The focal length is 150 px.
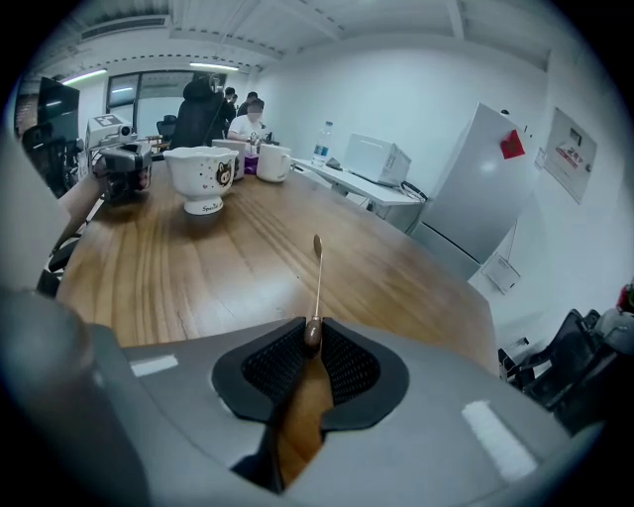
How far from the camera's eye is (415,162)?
1.090 m

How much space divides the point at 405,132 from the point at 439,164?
441mm

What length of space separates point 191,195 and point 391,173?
38.55 inches

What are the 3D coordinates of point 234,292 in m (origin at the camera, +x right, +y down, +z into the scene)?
(-0.072, 0.037, 0.118)

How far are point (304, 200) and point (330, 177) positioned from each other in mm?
375

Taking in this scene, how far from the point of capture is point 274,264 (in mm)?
157

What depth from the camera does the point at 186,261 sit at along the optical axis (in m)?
0.123

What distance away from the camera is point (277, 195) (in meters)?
0.312

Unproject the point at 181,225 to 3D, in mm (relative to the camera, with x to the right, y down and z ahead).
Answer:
(-180, -33, 159)

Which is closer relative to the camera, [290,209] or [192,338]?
[192,338]

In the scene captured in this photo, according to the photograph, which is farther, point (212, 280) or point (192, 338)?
point (212, 280)

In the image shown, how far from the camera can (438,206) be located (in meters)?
0.692

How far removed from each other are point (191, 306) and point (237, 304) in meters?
0.038

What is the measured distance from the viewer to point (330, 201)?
369mm

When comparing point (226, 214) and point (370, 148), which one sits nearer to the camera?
point (226, 214)

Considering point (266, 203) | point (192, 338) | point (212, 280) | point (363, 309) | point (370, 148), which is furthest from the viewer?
point (370, 148)

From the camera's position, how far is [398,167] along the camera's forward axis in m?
0.802

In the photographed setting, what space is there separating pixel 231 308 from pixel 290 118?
9.720 ft

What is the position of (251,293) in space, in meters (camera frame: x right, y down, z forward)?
(-0.058, 0.039, 0.123)

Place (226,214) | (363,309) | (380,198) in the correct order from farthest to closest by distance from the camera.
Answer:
(380,198)
(226,214)
(363,309)

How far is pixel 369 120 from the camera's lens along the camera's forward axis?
49.13 inches

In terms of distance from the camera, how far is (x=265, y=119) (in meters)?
2.467

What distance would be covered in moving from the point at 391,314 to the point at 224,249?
0.649ft
